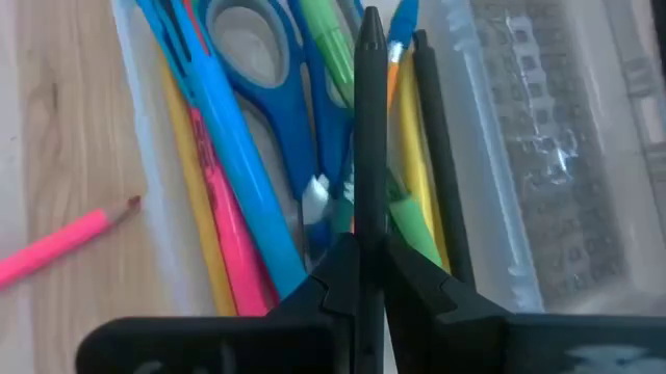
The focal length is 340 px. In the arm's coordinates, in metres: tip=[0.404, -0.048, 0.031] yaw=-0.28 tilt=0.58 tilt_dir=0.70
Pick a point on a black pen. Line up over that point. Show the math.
Black pen: pixel (361, 222)
Going straight down, the gripper lands at: (324, 242)
Gap right in the image ≈ -0.007 m, ignoring height (the point only appears right of the landing spot because of the viewpoint)
Gap up in the image ≈ 0.009 m
Image right, in the arm's axes = (cos(yaw), sin(yaw)) = (cos(-0.28), sin(-0.28)) = (0.961, -0.276)
Image up, in the arm's axes = (-sin(yaw), cos(yaw)) = (0.276, 0.961)
Move = gap right · image right + gap up · image up = -0.007 · (0.961, -0.276) + 0.009 · (0.276, 0.961) = (-0.004, 0.011) m
New position = tip + move = (0.404, -0.048) + (-0.004, 0.011) = (0.400, -0.037) m
Length of the move = √((-0.004)² + 0.011²) = 0.012 m
Lined up already (within 0.02 m)? 0.012 < 0.02, so yes
